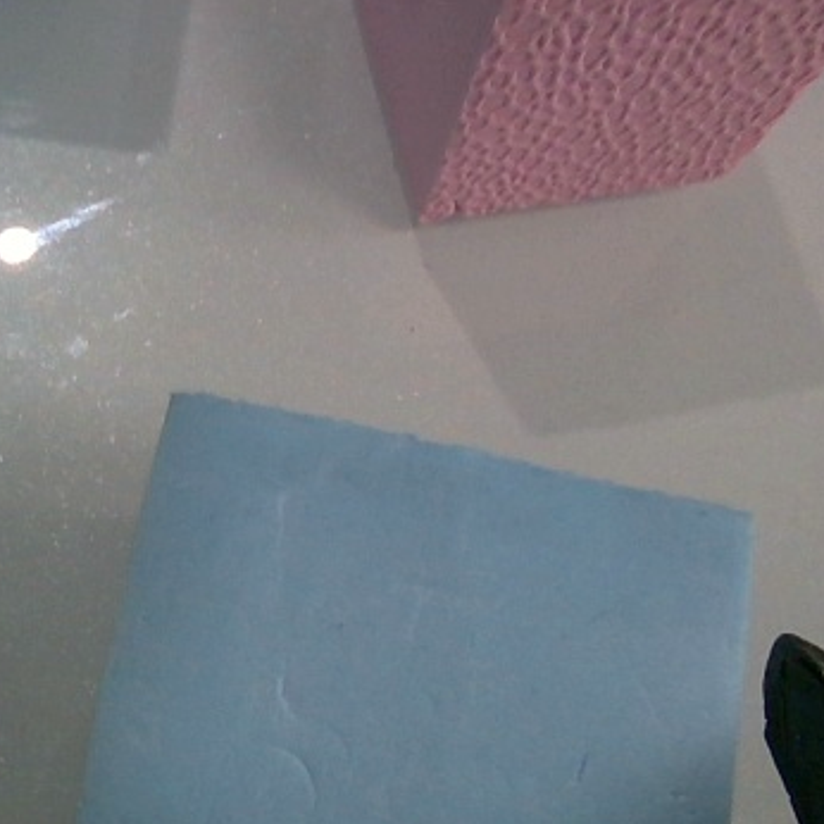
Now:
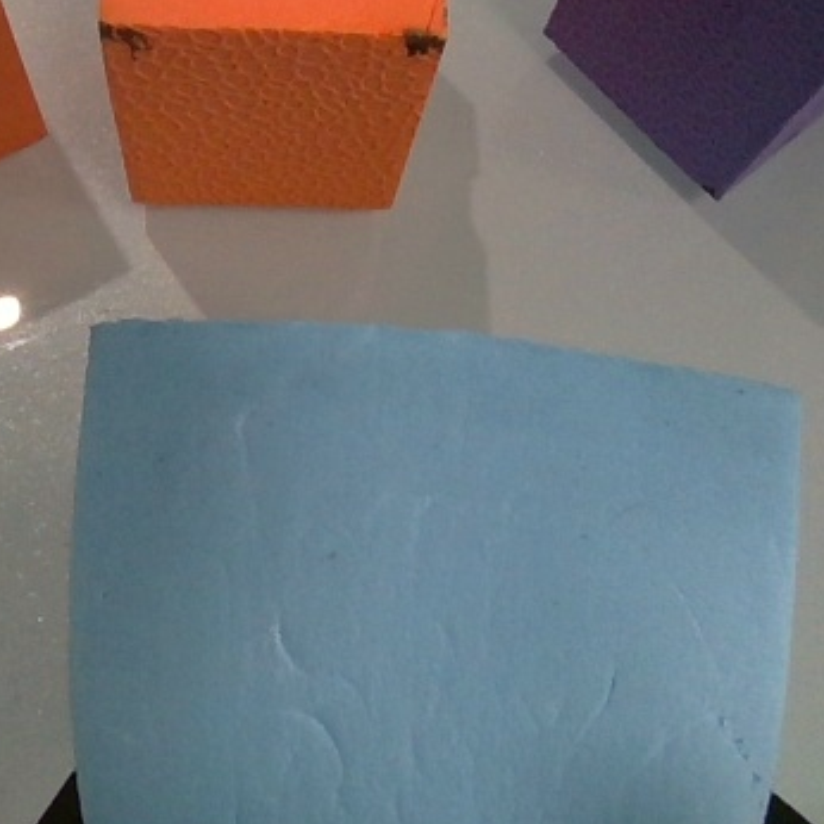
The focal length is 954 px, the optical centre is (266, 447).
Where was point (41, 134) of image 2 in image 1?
out of view
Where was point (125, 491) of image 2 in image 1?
moved
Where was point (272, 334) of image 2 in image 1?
moved
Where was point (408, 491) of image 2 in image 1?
moved
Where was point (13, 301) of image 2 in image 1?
out of view
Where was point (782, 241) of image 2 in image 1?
out of view
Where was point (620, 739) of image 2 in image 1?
moved
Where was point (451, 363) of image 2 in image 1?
moved
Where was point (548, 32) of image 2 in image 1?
out of view
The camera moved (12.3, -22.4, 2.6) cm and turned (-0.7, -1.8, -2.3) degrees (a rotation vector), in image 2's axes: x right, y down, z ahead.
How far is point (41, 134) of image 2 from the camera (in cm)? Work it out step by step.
In image 1: out of view, so can't triangulate
Depth by eye: about 21.8 cm
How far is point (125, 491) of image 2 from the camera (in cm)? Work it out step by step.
In image 1: it moved, so can't triangulate
Depth by eye: about 7.0 cm
